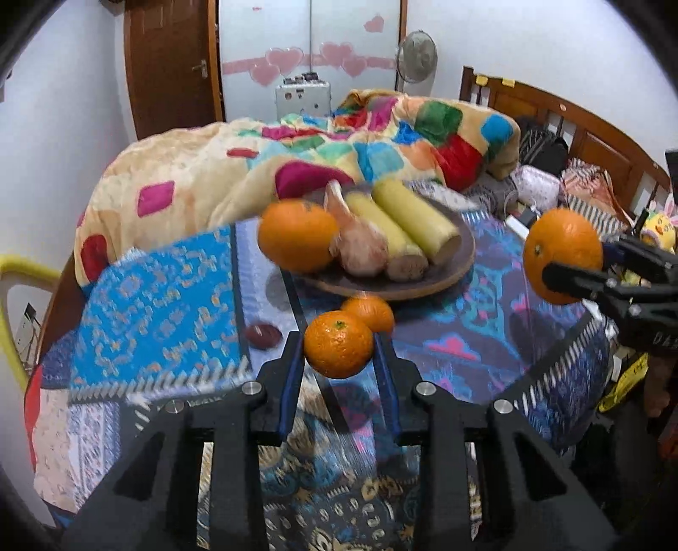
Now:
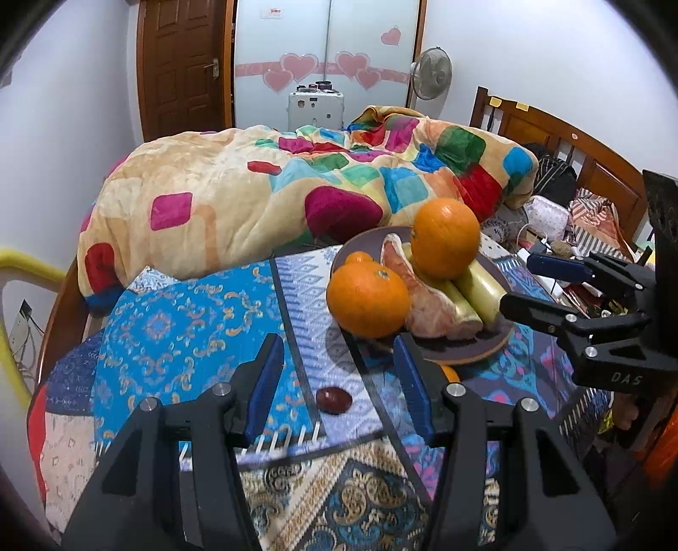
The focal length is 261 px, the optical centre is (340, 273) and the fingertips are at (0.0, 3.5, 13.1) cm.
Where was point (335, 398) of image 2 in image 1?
[265, 334]
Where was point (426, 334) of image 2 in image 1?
[361, 267]
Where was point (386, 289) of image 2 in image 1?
[307, 220]
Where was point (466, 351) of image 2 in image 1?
[408, 287]
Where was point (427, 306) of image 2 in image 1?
[359, 237]
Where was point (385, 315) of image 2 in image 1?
[307, 246]
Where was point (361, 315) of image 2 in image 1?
[282, 245]
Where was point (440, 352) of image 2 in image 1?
[380, 289]
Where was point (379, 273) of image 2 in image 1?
[302, 207]
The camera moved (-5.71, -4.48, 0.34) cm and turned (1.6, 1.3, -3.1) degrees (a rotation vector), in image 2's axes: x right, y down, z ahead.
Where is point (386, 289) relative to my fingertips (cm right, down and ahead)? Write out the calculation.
In image 1: (307, 220)
Lens distortion: small
Corrected for the turn = (307, 220) rotated by (-1.6, -1.3, 3.1) degrees = (304, 226)
Shift in x = 304 - 386 = -82 px
Pixels from centre = 304 - 340 = -36 px
Depth = (focal length · move right - pixels from centre · move ahead) / shift = (261 · (-5.71) - (-36) · 0.34) / (-82) = (-1490.31 - (-12.24)) / (-82) = -1478.07 / (-82) = 18.0 cm
Right of the camera = (x - centre x) · depth / focal length = (386 - 340) · 18.0 / 261 = 3.2 cm
Down from the camera = (y - centre y) · depth / focal length = (289 - 273) · 18.0 / 261 = 1.1 cm
Offset = (right, down, depth) - fingertips = (3.2, 1.1, 18.0) - (0.0, 3.5, 13.1) = (3.2, -2.4, 4.9) cm
Between the fingers? no
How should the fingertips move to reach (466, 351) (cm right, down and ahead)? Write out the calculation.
In image 1: (408, 287)
Lens distortion: too large to triangulate
Depth by eye ≈ 18.8 cm
Right of the camera ≈ 10.3 cm
Down from the camera ≈ 6.3 cm
Offset = (right, down, depth) - fingertips = (10.3, 6.3, 18.8) - (0.0, 3.5, 13.1) = (10.3, 2.8, 5.7) cm
Between the fingers? no
